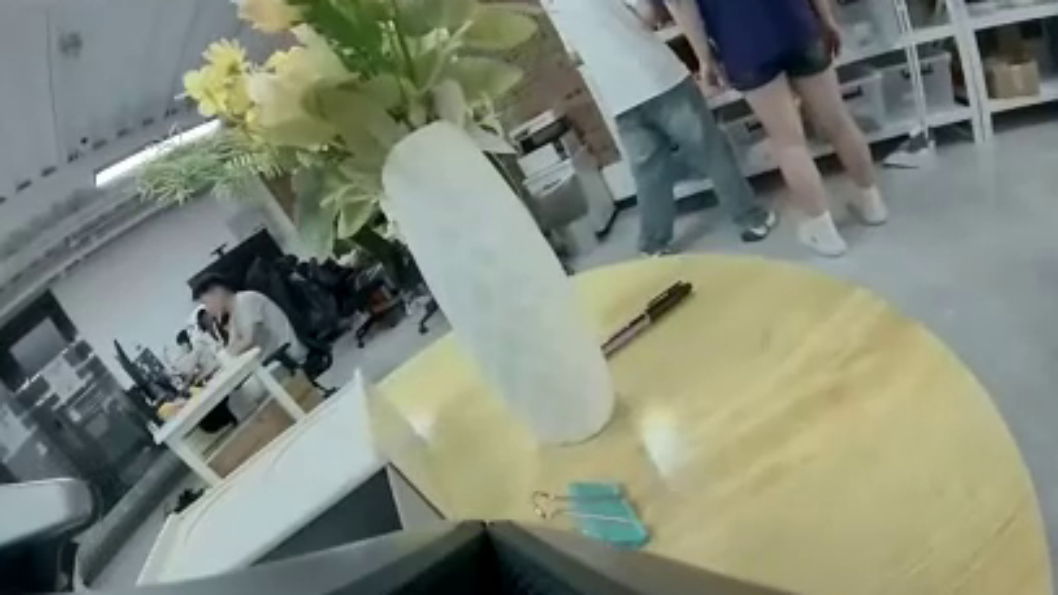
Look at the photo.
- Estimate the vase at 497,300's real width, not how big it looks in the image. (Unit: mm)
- 67 mm
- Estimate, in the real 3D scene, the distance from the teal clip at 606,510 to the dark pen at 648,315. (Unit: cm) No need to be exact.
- 17 cm
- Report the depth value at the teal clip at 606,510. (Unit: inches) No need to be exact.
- 7 in
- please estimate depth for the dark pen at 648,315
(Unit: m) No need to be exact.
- 0.30 m
